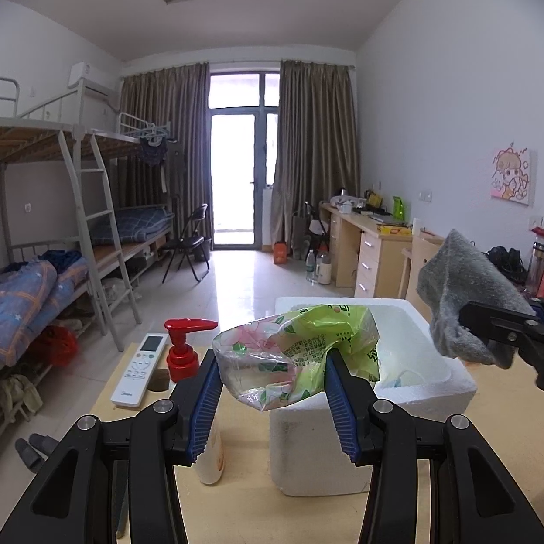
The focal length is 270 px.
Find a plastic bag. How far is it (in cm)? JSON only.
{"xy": [271, 360], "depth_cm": 10.6}
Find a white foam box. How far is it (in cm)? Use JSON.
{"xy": [309, 463], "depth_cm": 19.3}
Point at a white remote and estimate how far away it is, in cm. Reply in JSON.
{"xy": [128, 394], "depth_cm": 33.5}
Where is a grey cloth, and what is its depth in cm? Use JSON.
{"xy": [460, 275], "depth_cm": 13.7}
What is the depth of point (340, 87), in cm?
283.3
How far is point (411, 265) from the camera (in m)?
1.20
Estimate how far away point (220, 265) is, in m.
3.23
